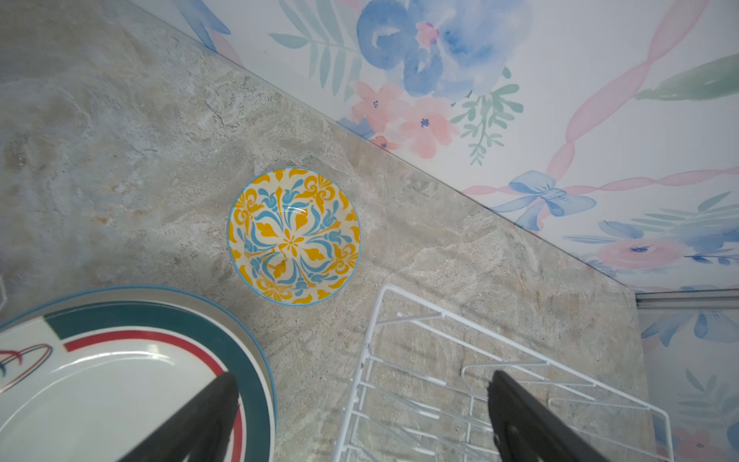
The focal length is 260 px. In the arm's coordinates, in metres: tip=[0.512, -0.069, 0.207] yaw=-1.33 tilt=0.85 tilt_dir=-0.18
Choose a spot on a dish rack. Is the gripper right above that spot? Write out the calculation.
Dish rack: pixel (414, 416)
Going straight down, the gripper lands at: (279, 345)
Gap right in the picture ≈ 0.162 m
Gap up in the picture ≈ -0.080 m
Picture right, in the arm's axes = (cos(yaw), sin(yaw)) = (cos(-1.33), sin(-1.33)) = (0.238, -0.971)
Picture up, in the arm's axes = (-sin(yaw), cos(yaw)) = (0.971, 0.238)
Move = gap right * picture right + gap up * picture up = 0.162 * (0.238, -0.971) + (-0.080) * (0.971, 0.238) = (-0.039, -0.176) m
New position = tip + move = (0.512, -0.069) + (-0.039, -0.176) = (0.473, -0.245) m
Length of the move = sqrt((-0.039)^2 + (-0.176)^2) = 0.180 m
Lined up (within 0.02 m)? 0.180 >= 0.02, so no
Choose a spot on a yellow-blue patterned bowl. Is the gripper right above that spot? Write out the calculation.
Yellow-blue patterned bowl: pixel (293, 223)
Going straight down, the gripper lands at: (279, 345)
Gap right in the picture ≈ 0.004 m
Gap up in the picture ≈ 0.117 m
Picture right, in the arm's axes = (cos(yaw), sin(yaw)) = (cos(-1.33), sin(-1.33)) = (0.238, -0.971)
Picture up, in the arm's axes = (-sin(yaw), cos(yaw)) = (0.971, 0.238)
Move = gap right * picture right + gap up * picture up = 0.004 * (0.238, -0.971) + 0.117 * (0.971, 0.238) = (0.115, 0.024) m
New position = tip + move = (0.512, -0.069) + (0.115, 0.024) = (0.627, -0.045) m
Length of the move = sqrt(0.115^2 + 0.024^2) = 0.117 m
Lined up (within 0.02 m)? 0.117 >= 0.02, so no
